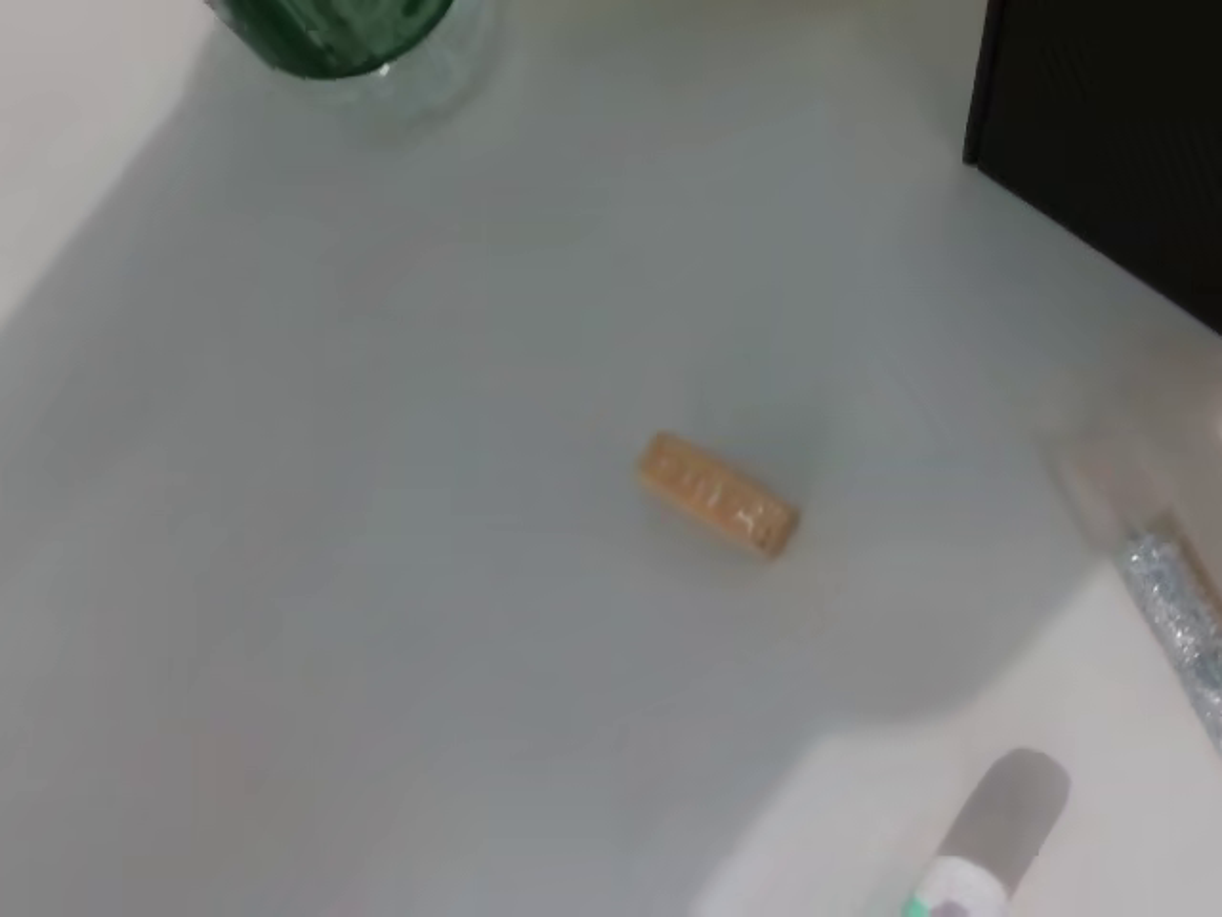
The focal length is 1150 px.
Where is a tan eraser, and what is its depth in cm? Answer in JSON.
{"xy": [680, 472], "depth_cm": 23.3}
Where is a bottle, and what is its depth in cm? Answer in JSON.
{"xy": [405, 58], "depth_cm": 25.2}
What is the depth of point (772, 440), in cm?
24.8
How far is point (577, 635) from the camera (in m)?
0.25
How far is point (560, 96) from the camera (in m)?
0.28
